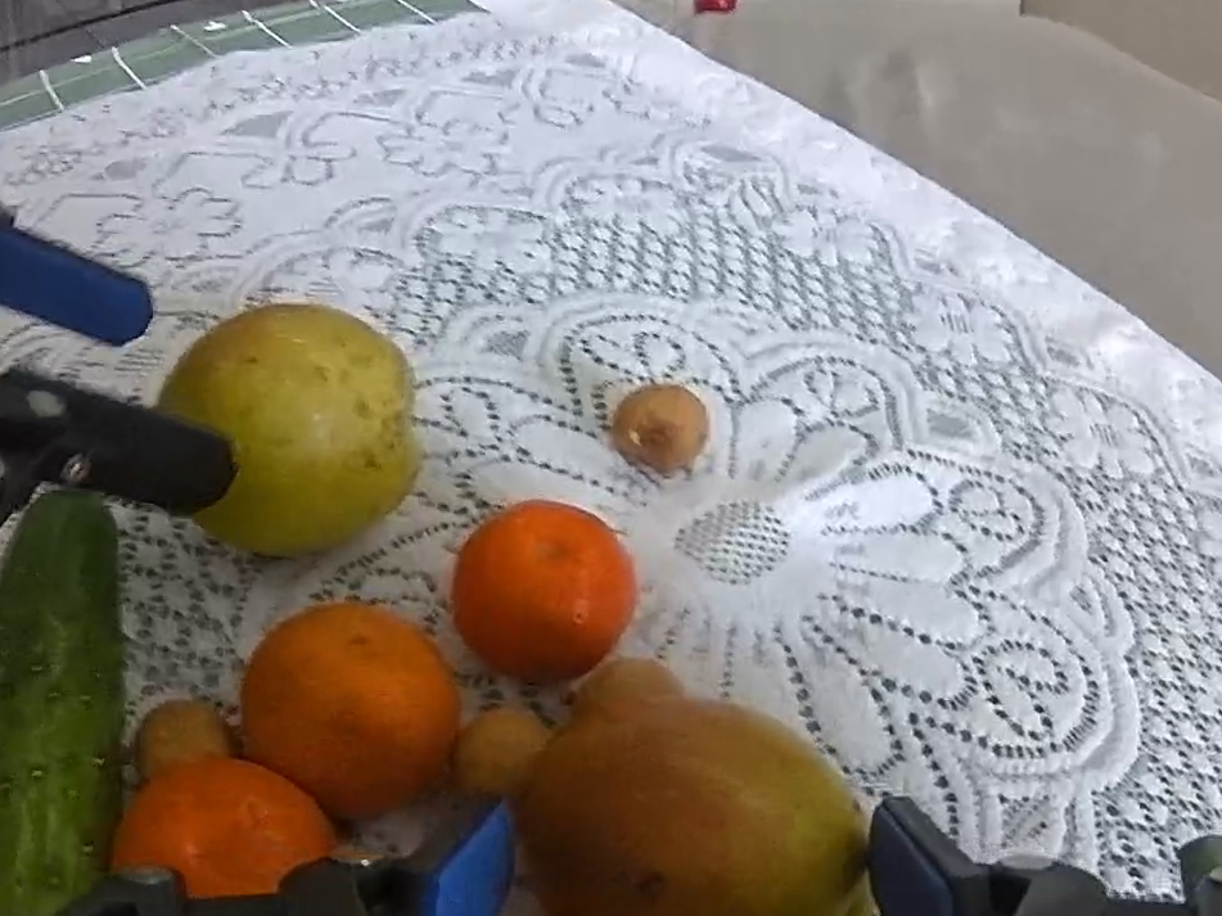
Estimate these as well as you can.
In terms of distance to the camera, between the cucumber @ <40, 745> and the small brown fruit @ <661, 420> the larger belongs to the small brown fruit.
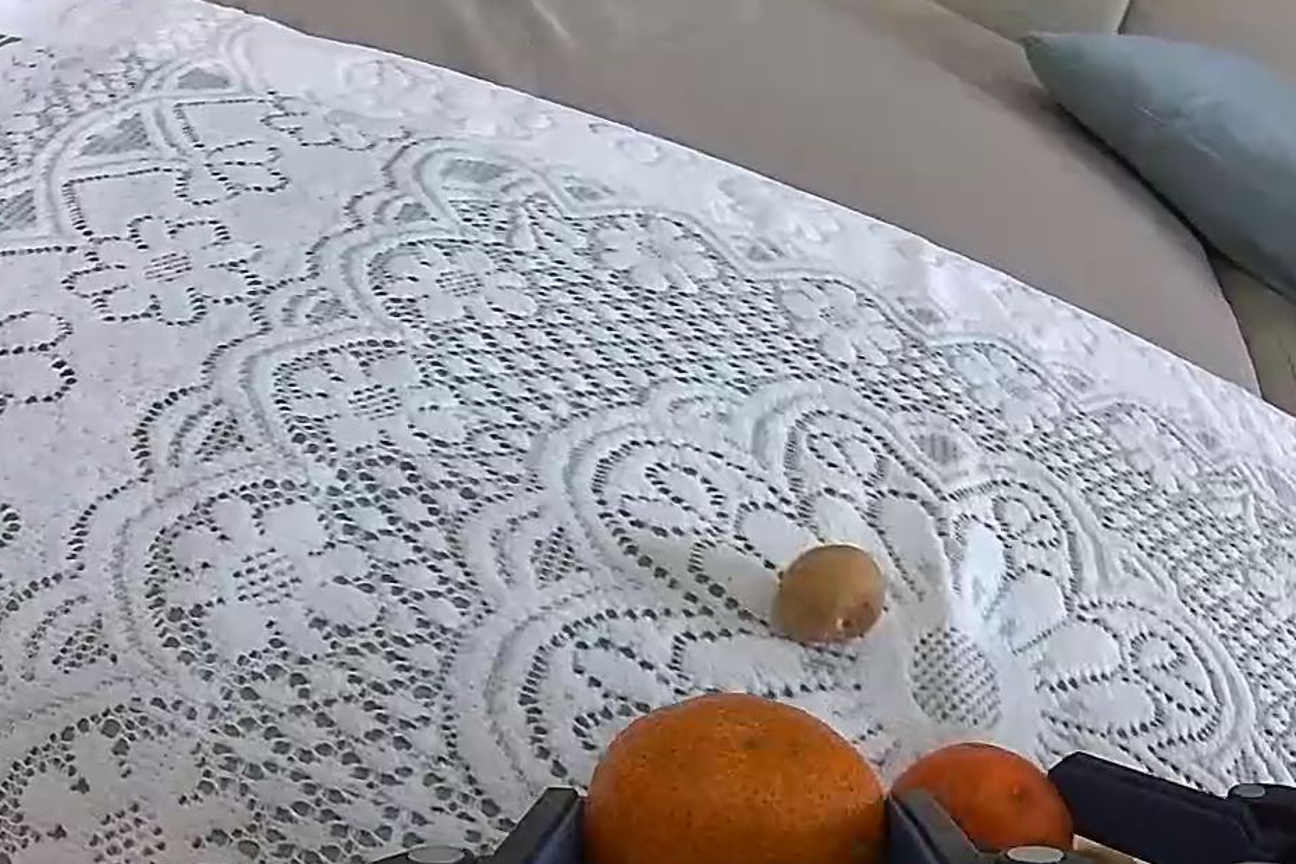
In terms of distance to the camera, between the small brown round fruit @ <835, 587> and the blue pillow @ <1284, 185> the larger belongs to the blue pillow.
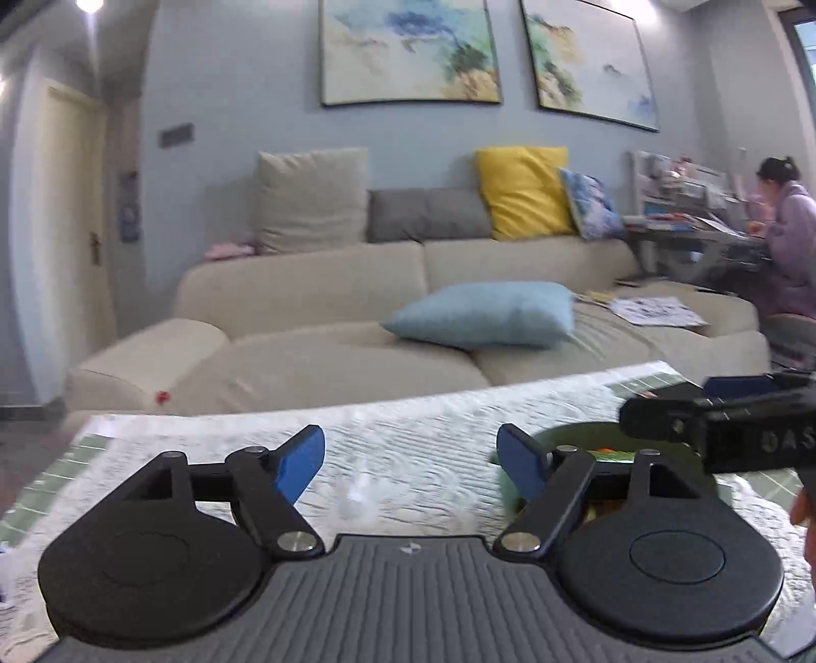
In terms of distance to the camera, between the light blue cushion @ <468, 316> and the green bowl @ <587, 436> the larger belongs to the light blue cushion.
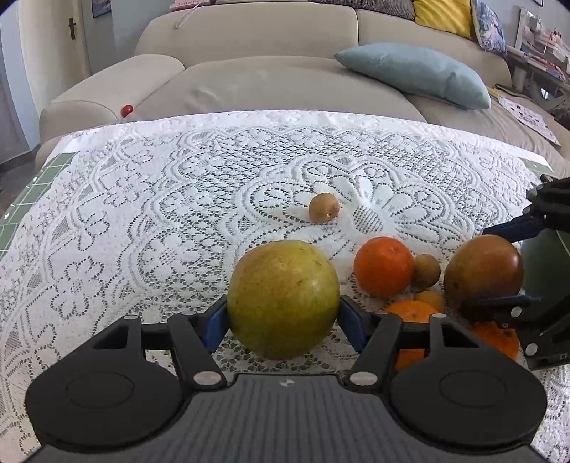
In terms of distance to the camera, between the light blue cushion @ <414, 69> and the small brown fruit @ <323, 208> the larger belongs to the light blue cushion.
